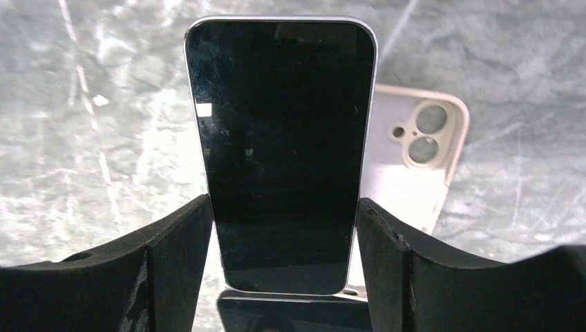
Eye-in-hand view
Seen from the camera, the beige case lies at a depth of 18 cm.
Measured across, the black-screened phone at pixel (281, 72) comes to 7 cm.
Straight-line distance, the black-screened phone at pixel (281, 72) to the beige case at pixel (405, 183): 11 cm.
